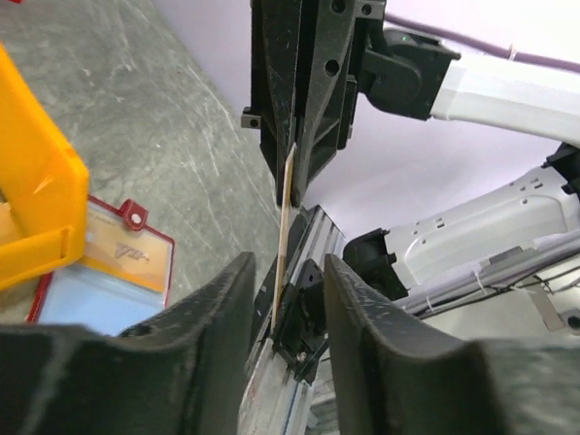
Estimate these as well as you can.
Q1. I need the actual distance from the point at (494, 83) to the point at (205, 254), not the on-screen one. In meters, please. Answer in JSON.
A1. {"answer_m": 0.322}

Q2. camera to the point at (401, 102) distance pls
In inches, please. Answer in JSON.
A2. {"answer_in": 11.7}

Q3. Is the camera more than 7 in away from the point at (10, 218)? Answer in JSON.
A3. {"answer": true}

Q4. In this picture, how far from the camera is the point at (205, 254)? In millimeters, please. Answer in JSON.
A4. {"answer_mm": 424}

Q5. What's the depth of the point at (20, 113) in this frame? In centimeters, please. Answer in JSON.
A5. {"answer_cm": 24.4}

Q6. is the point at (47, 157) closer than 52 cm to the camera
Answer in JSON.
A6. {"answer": true}

